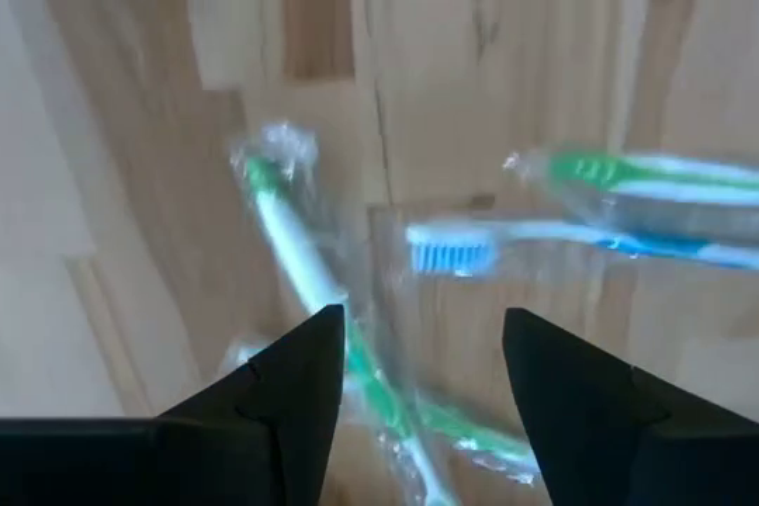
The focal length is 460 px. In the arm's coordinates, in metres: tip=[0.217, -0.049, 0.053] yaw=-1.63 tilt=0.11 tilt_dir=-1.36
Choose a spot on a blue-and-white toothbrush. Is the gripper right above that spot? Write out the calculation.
Blue-and-white toothbrush: at (456, 245)
Spot straight below the gripper: (399, 265)
Offset right in the image ≈ 0.020 m
Offset up in the image ≈ 0.006 m
Image right, in the arm's axes = (cos(yaw), sin(yaw)) = (cos(-1.63), sin(-1.63)) = (-0.059, -0.998)
Image up, in the arm's axes = (-sin(yaw), cos(yaw)) = (0.998, -0.059)
Move = offset right × image right + offset up × image up = 0.020 × (-0.059, -0.998) + 0.006 × (0.998, -0.059) = (0.005, -0.020) m
New position = tip + move = (0.217, -0.049) + (0.005, -0.020) = (0.222, -0.069) m
Length of the move = √(0.005² + (-0.020)²) = 0.021 m
Lined up (within 0.02 m)? 0.021 ≥ 0.02, so no
